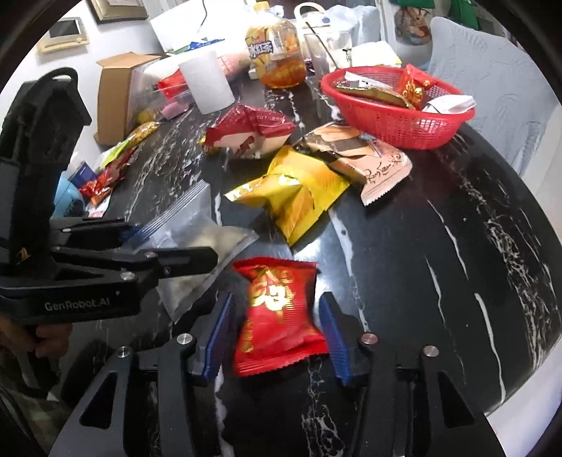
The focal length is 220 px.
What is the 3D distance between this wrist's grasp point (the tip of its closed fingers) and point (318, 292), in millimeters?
25

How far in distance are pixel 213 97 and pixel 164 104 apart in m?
0.192

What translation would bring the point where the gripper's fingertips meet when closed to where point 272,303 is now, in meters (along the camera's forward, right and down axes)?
(-0.020, -0.003, -0.004)

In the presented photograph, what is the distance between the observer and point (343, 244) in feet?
0.471

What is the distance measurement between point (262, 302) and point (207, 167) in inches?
7.67

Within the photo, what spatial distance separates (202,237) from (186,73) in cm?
35.2

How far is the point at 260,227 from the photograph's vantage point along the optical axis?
0.556 ft

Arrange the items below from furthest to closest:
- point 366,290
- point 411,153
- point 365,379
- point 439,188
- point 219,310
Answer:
point 411,153 > point 439,188 > point 366,290 > point 219,310 > point 365,379

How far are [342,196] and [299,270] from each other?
7.9cm

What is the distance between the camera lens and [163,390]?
0.157 feet

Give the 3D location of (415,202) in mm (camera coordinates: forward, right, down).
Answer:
(146, 111, -30)

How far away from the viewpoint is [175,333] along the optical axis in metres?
0.137

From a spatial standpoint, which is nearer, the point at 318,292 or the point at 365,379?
the point at 365,379

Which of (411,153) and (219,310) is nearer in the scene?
(219,310)

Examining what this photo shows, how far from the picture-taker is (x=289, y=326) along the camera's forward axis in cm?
10.4

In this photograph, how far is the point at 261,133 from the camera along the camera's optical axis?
16.6cm

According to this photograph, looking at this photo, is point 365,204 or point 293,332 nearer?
point 293,332

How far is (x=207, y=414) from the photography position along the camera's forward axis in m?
0.100

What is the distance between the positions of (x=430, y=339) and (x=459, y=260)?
0.197ft

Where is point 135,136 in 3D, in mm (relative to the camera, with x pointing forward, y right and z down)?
(390, -333, -244)

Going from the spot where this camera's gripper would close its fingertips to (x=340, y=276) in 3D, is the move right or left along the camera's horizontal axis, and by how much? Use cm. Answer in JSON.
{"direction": "right", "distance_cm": 3.9}

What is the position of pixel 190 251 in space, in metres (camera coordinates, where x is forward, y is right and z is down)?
(0.125, -0.053, 0.007)

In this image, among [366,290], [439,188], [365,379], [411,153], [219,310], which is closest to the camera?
[365,379]

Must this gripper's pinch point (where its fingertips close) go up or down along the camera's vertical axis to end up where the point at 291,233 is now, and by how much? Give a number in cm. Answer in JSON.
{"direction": "up", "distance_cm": 4.1}

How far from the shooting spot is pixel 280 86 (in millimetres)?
346

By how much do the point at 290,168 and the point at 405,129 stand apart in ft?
0.359
